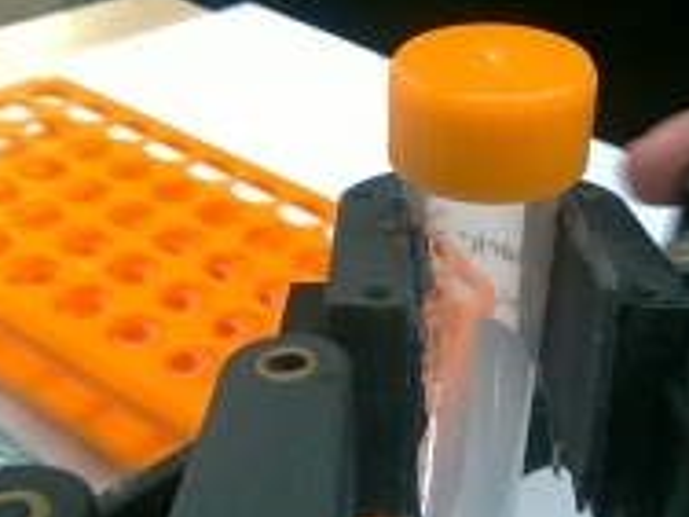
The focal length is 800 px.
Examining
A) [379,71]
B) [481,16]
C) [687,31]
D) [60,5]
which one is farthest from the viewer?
[60,5]

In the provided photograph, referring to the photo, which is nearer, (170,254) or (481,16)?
(170,254)

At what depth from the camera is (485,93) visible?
0.08m

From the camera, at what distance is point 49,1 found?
5.885 ft

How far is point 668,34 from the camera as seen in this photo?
0.99 metres

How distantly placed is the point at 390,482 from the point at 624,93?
107.5cm

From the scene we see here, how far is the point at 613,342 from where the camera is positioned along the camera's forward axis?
77mm

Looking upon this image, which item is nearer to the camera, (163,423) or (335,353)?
(335,353)

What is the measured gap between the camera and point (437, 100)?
81mm

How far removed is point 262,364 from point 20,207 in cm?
24.1

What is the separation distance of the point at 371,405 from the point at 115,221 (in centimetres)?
23.3

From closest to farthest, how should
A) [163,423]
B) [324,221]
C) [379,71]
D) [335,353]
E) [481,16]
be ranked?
[335,353] < [163,423] < [324,221] < [379,71] < [481,16]

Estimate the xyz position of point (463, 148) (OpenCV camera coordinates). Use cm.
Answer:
(1.2, -1.1, 8.2)

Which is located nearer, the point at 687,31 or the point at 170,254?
the point at 170,254

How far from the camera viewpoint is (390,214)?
9.6 cm

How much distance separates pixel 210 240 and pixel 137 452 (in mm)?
80

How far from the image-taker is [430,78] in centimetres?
8.3

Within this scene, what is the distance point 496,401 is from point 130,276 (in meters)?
0.20

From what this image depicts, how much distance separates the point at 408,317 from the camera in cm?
8.0

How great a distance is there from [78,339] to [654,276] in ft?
0.65

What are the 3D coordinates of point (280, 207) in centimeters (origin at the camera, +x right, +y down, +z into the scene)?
(-2.4, -2.0, 31.4)

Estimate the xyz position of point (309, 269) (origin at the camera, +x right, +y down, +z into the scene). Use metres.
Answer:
(-0.012, 0.004, 0.290)

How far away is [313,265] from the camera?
29.1 cm
